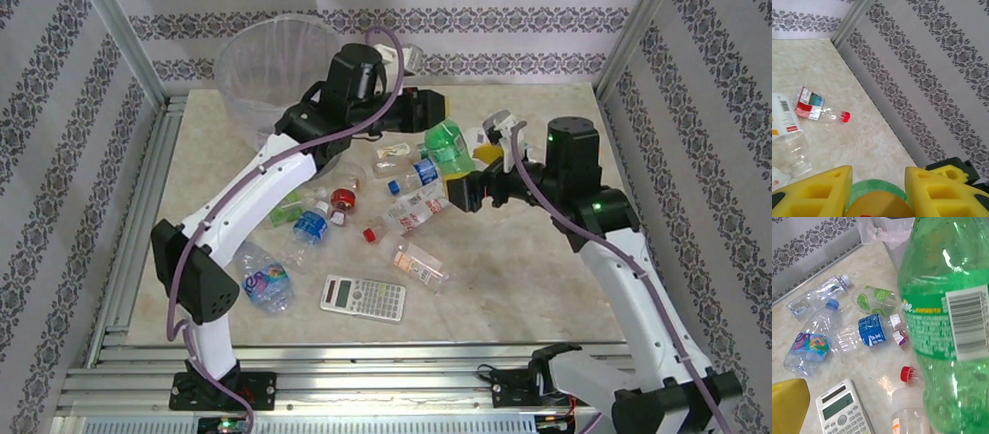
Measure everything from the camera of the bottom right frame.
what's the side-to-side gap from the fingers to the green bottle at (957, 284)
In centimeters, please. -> 1.7 cm right
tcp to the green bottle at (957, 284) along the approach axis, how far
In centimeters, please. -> 1.5 cm
